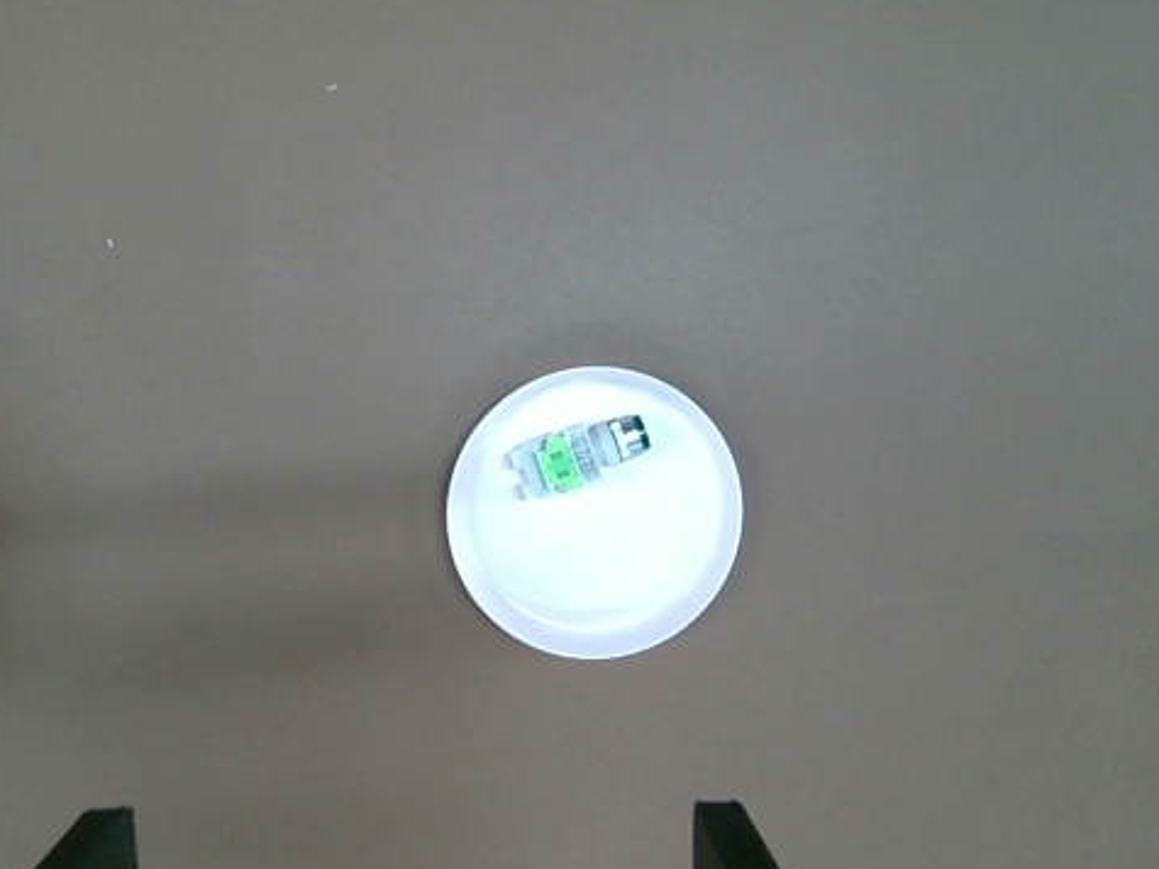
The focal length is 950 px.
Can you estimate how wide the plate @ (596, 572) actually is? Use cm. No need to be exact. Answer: For the plate @ (596, 572), the width is 19 cm.
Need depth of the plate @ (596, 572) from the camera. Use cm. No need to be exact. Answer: The range from the camera to the plate @ (596, 572) is 61 cm.
